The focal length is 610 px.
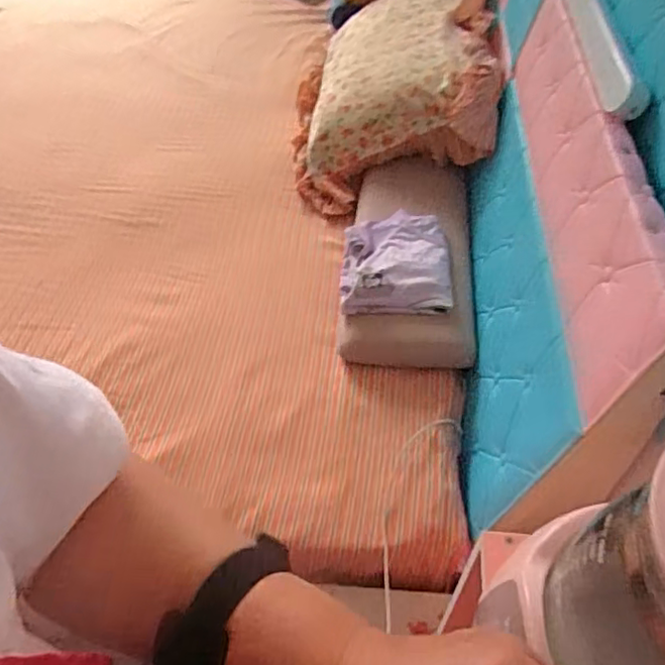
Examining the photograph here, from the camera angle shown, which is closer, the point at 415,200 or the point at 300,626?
the point at 300,626

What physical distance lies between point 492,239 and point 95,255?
713 millimetres

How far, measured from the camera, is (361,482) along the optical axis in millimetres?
809

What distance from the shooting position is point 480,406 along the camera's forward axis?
0.827m

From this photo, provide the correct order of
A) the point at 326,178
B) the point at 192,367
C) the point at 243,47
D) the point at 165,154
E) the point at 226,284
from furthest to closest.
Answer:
the point at 243,47 → the point at 165,154 → the point at 326,178 → the point at 226,284 → the point at 192,367

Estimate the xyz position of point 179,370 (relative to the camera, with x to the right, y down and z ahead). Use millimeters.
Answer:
(-227, 54, 953)

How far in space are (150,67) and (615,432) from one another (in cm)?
155.7

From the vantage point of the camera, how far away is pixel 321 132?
118.4cm

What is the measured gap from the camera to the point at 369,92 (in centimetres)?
114.9

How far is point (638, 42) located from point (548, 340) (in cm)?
34.6

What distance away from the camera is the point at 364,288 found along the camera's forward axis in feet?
2.975

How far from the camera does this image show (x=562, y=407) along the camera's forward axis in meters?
0.599

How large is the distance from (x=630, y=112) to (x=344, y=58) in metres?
0.915

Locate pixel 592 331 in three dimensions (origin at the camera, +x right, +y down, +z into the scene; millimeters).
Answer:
(250, -1, 562)

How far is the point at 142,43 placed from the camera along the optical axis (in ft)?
5.446

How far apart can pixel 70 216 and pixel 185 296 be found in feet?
1.096

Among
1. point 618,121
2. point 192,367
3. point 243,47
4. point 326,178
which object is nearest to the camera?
point 618,121

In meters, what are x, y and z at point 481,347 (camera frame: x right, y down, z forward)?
(0.217, 0.021, 0.868)

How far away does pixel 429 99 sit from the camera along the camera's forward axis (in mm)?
1059

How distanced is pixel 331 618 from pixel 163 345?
745 millimetres

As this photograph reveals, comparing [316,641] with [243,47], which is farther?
[243,47]

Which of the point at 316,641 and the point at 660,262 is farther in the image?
the point at 660,262

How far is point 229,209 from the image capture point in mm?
1194
